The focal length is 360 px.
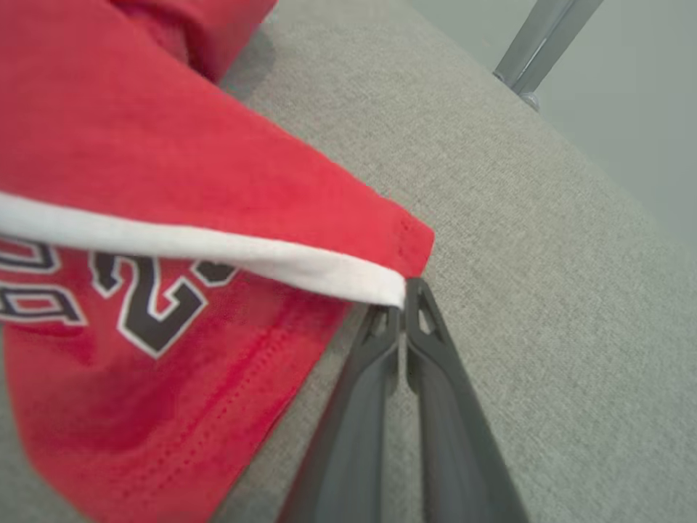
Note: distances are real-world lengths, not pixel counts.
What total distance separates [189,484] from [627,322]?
189 millimetres

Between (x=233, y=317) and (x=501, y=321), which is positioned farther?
(x=501, y=321)

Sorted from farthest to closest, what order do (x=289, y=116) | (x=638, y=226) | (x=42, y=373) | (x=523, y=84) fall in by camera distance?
1. (x=523, y=84)
2. (x=638, y=226)
3. (x=289, y=116)
4. (x=42, y=373)

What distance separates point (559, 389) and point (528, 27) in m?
0.552

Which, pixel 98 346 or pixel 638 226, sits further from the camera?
pixel 638 226

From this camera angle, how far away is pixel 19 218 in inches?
2.87

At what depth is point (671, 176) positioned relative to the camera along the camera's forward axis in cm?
45.6

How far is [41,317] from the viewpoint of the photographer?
0.083 m

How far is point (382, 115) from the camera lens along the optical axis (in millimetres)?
178

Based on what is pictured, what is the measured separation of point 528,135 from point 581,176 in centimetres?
4.5

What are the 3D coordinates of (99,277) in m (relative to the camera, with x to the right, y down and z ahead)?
(-0.054, 0.003, 0.083)

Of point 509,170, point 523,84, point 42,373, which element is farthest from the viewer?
point 523,84

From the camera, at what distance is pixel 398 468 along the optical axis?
0.102 m

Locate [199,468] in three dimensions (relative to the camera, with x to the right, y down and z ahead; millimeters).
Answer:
(-34, 47, 84)

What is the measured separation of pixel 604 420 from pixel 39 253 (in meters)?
0.184

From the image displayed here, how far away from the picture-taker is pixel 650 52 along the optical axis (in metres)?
0.405

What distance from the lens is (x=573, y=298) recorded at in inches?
6.13

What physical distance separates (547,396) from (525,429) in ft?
0.057

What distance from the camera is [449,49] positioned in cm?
25.7

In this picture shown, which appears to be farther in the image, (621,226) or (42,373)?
(621,226)

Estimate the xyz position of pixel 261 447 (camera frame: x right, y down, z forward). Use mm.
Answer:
(-23, 50, 99)

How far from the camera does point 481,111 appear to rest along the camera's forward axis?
218mm
